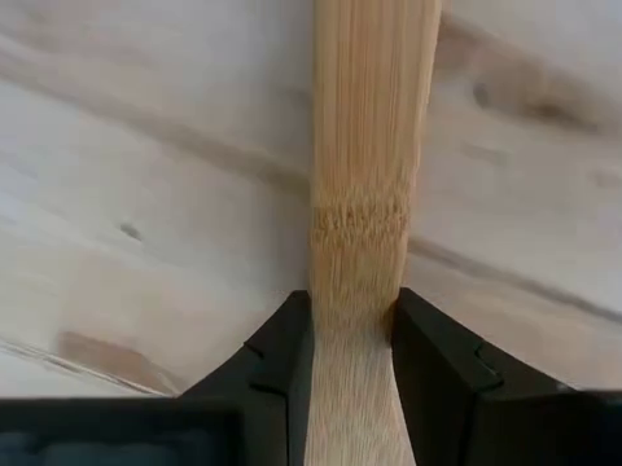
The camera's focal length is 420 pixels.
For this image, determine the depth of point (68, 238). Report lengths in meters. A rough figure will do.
0.12 meters
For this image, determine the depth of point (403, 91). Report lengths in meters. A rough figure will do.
0.08 meters
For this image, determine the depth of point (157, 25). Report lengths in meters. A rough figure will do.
0.09 meters
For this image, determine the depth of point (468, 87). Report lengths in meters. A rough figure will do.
0.09 meters
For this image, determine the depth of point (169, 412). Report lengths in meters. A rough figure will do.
0.03 meters
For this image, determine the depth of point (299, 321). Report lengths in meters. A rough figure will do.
0.08 meters
